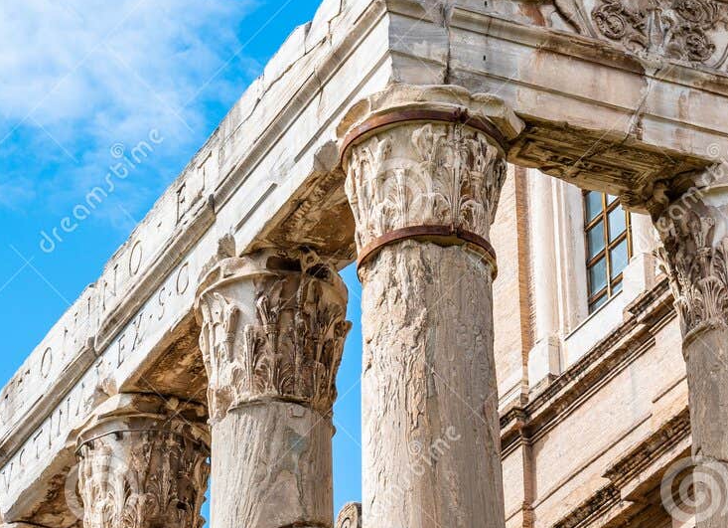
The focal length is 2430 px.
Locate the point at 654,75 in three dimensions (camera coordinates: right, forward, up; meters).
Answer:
(2.08, 17.64, 1.35)

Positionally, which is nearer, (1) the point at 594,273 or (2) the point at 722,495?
(2) the point at 722,495

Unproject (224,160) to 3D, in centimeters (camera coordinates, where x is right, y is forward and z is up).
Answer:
(-111, 1935, 82)

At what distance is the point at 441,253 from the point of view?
1625 cm

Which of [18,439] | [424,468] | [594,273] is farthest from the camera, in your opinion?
[594,273]

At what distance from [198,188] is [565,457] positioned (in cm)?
799

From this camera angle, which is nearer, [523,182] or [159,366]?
[159,366]

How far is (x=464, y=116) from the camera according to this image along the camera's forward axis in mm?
16668

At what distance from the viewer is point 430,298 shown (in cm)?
1603

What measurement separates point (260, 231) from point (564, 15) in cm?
284

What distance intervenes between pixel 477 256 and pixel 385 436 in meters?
1.52

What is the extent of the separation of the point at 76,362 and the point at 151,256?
174cm

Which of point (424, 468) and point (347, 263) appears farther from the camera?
point (347, 263)

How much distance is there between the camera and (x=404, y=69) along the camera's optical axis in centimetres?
1674

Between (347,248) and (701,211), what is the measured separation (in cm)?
277

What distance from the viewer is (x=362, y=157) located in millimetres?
16828

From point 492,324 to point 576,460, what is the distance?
1001 cm

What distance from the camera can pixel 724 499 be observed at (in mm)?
16361

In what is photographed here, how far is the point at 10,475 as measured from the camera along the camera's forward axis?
2291cm

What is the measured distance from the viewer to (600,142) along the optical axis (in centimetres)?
1737

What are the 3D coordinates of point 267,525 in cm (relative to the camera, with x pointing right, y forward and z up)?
(-71, 1778, -192)

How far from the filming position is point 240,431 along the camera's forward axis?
18113mm

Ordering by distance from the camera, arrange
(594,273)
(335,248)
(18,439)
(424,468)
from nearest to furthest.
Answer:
(424,468)
(335,248)
(18,439)
(594,273)
